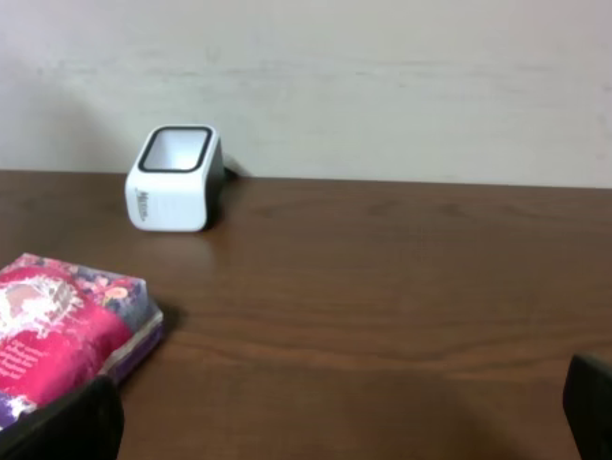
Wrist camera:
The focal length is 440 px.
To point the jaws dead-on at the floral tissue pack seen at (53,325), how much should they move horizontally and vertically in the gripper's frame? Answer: 174 mm left, 90 mm down
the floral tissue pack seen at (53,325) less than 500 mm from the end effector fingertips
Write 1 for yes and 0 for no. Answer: 1
